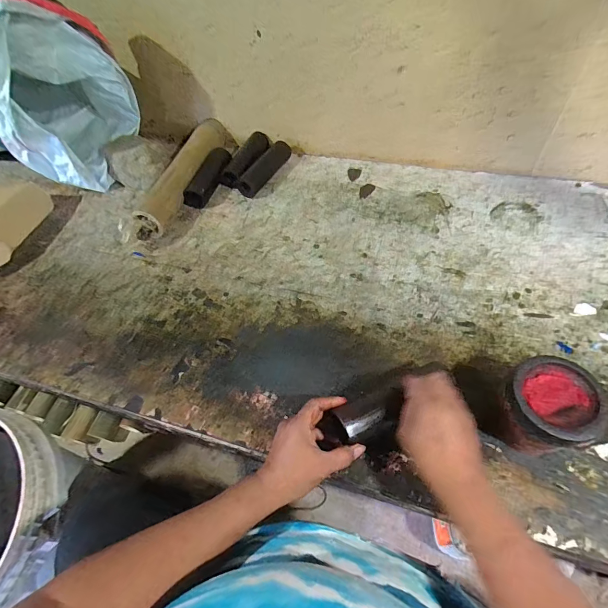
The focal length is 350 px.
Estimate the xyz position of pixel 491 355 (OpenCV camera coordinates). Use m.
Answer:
(0.304, 0.083, 0.569)

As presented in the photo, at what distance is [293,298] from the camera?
0.658 metres

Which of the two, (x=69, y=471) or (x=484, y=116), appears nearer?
(x=69, y=471)

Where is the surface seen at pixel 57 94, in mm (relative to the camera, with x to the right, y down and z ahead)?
(-664, -563, 946)

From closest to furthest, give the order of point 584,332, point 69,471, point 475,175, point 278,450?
1. point 278,450
2. point 584,332
3. point 69,471
4. point 475,175

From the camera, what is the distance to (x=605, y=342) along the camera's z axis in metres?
0.568

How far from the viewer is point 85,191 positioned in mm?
899

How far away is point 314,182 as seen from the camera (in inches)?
34.28

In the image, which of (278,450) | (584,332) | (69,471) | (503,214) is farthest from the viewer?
(503,214)

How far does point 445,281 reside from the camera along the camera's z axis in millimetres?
664

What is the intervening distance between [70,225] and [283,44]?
63.6 centimetres

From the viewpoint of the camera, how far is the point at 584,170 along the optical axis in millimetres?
788

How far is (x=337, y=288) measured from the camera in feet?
2.187

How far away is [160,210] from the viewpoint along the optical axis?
801 mm

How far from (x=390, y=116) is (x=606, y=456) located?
75.5cm

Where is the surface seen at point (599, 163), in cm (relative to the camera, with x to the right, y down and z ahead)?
(64.7, -30.8, 77.0)

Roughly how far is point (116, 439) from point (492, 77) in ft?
4.374

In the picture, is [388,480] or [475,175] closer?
[388,480]

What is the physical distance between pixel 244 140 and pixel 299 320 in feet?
1.969

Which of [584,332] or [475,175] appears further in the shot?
[475,175]

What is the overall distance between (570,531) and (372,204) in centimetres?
65.3

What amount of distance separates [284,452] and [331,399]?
3.59 inches

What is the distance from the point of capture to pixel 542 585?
0.972 feet
